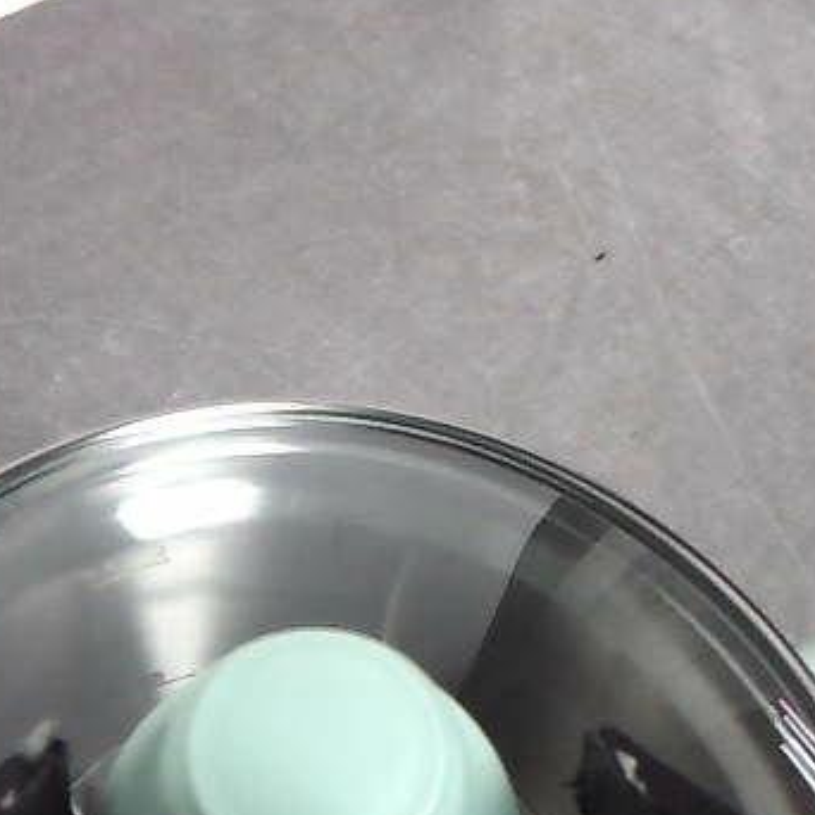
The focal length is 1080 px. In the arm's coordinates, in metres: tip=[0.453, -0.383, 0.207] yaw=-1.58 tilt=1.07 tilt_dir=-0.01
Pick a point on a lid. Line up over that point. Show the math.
Lid: at (101, 568)
Where the gripper would land: (336, 768)
Gap right in the picture ≈ -0.036 m
Gap up in the picture ≈ 0.048 m
Picture right, in the arm's axes = (cos(yaw), sin(yaw)) = (cos(-1.58), sin(-1.58)) = (-0.009, -1.000)
Picture up, in the arm's axes = (-sin(yaw), cos(yaw)) = (1.000, -0.009)
Move = gap right * picture right + gap up * picture up = -0.036 * (-0.009, -1.000) + 0.048 * (1.000, -0.009) = (0.048, 0.036) m
Target = tip + move = (0.453, -0.383) + (0.048, 0.036) = (0.501, -0.347) m
Distance to move = sqrt(0.048^2 + 0.036^2) = 0.060 m
Lined up before the move (within 0.02 m)? 0.060 >= 0.02, so no
